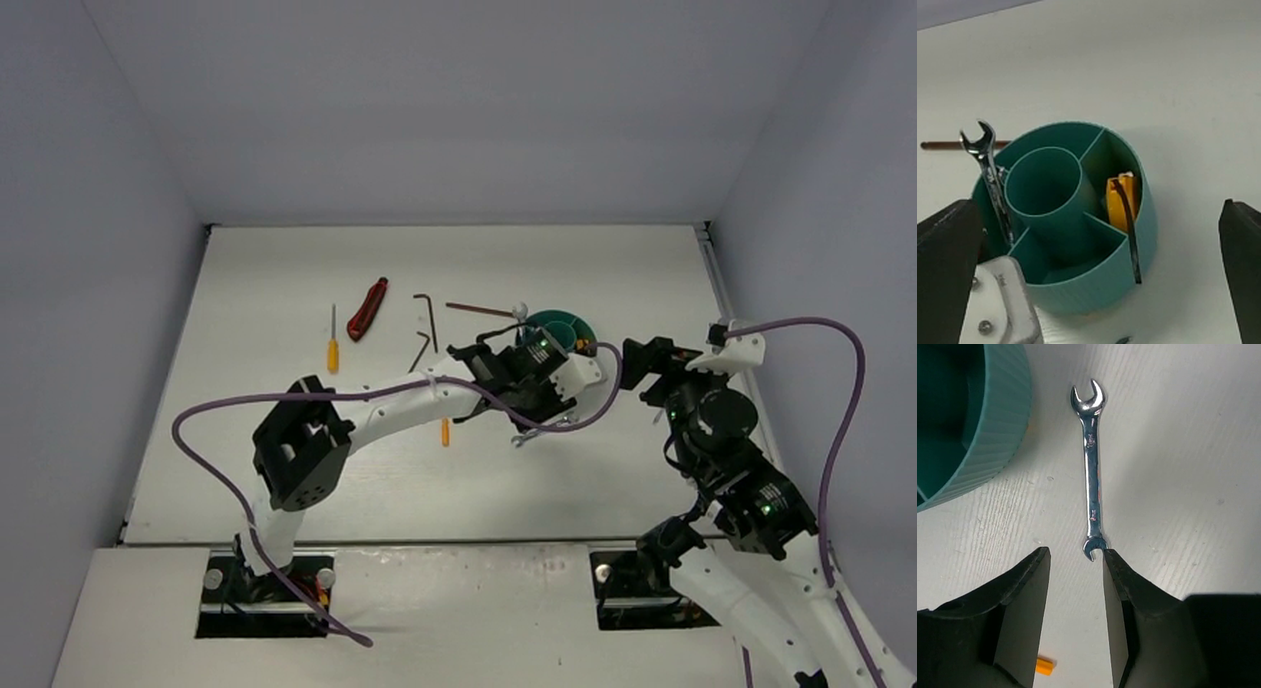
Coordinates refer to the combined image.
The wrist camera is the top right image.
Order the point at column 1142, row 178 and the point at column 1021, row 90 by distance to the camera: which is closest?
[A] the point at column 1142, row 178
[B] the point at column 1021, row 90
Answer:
A
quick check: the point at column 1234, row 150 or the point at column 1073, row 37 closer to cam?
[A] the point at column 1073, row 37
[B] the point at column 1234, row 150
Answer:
B
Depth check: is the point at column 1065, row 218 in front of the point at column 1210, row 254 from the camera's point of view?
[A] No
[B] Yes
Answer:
B
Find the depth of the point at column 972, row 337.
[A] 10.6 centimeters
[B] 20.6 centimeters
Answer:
B
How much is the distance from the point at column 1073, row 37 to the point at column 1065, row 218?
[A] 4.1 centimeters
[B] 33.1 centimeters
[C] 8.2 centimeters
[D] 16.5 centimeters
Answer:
B
